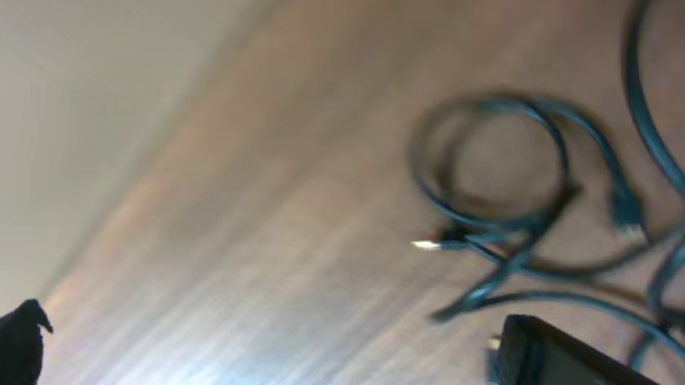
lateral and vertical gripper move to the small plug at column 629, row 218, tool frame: right 205 millimeters and down 77 millimeters
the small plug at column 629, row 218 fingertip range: 278 millimeters
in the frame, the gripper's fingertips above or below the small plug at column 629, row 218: below
